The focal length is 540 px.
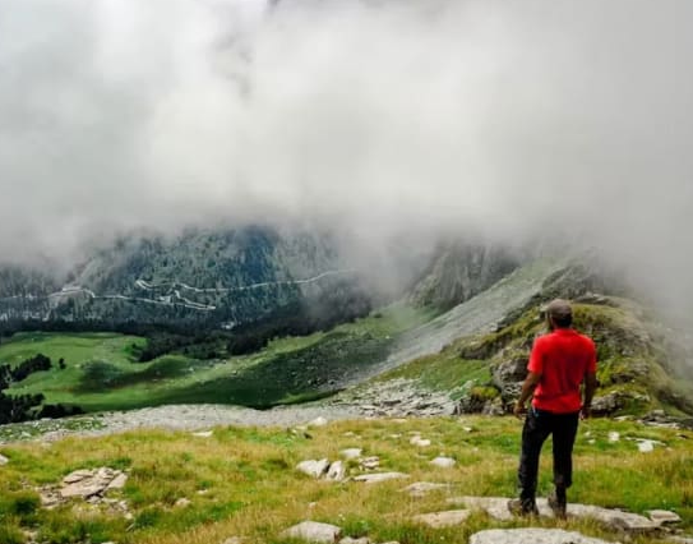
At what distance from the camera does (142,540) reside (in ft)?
46.7

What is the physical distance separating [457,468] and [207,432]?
18.0 metres

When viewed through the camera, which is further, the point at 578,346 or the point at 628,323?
the point at 628,323

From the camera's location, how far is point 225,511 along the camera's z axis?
17.3 metres

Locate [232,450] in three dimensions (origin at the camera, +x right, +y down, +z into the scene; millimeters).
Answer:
(-5296, 8382, 26043)

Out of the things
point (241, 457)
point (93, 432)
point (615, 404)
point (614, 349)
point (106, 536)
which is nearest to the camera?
point (106, 536)

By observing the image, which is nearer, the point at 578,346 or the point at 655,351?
the point at 578,346

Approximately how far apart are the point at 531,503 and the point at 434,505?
2620mm

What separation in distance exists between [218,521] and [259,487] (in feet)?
15.4

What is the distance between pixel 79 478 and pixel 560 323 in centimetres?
1887

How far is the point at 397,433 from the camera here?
116ft

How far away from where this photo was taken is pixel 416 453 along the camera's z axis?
86.6ft

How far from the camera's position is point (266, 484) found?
68.0ft

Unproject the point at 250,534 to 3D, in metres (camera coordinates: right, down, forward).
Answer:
(-2.02, 5.58, 11.80)

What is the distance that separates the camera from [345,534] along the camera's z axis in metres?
11.4

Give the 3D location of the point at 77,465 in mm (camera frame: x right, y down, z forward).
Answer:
(-10578, 7637, 22161)

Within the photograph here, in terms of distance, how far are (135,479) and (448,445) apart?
52.8 feet

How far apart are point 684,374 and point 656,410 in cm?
2265

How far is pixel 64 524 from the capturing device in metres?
16.9

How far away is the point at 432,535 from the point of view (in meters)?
10.3

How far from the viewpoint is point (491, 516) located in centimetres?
1128

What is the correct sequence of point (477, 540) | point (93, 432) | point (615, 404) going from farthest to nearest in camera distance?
point (93, 432) → point (615, 404) → point (477, 540)
